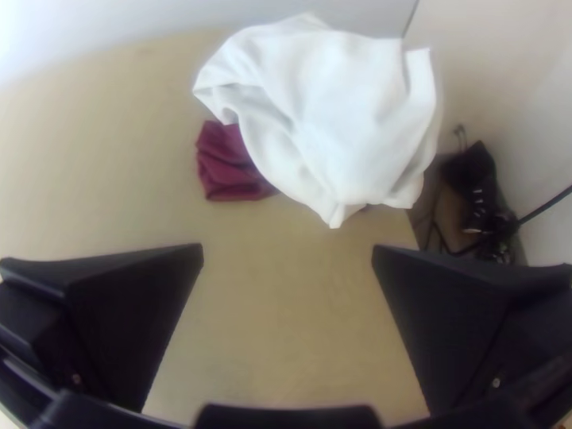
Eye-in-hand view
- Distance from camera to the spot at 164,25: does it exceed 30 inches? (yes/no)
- No.
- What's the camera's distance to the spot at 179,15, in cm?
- 42.1 centimetres.
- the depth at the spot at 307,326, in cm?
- 23.1 centimetres.
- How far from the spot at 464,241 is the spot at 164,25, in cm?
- 155.4 centimetres.
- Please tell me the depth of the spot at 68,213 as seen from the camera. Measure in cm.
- 24.0 centimetres.
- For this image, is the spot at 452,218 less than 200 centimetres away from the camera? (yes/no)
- Yes.
